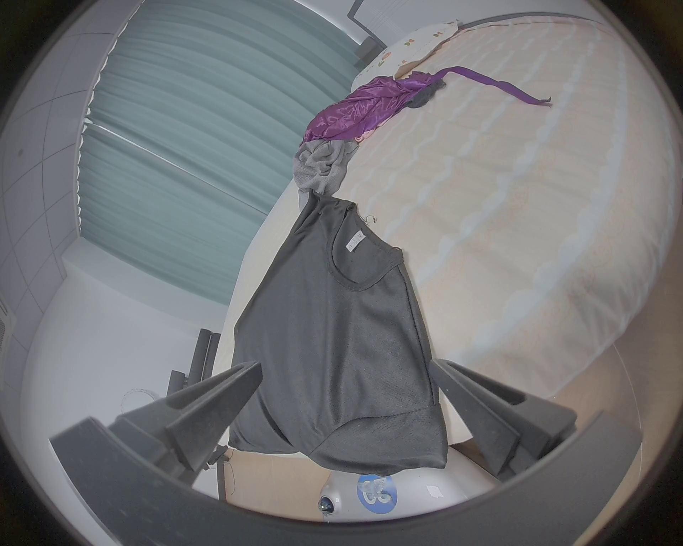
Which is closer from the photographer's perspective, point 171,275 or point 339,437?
point 339,437

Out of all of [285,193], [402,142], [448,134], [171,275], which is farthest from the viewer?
[171,275]

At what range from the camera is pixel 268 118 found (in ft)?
3.77

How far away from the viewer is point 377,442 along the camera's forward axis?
114 mm

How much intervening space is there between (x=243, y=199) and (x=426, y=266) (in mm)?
1880

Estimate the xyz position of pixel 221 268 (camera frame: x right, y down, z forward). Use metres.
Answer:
(-1.523, -0.061, 2.093)

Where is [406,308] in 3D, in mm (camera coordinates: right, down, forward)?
(56, 31, 152)

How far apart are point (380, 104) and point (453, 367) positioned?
0.54 meters

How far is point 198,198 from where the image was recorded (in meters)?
1.45

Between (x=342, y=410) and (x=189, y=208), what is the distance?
2.20m

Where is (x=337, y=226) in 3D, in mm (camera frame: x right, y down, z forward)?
(-8, -80, 316)

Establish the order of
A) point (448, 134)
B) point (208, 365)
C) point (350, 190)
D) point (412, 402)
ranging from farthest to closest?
1. point (208, 365)
2. point (350, 190)
3. point (448, 134)
4. point (412, 402)

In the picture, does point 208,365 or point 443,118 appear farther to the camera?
point 208,365

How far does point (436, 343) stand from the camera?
12.5cm

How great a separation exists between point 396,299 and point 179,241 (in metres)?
2.51

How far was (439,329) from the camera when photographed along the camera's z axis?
0.13m

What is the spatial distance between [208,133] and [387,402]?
1951mm

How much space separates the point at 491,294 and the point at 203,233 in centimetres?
233.1

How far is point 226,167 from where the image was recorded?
4.381ft

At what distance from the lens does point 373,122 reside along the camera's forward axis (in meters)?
0.39

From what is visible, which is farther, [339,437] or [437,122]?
[437,122]

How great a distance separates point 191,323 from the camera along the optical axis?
6.672ft

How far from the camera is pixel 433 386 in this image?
0.359 ft
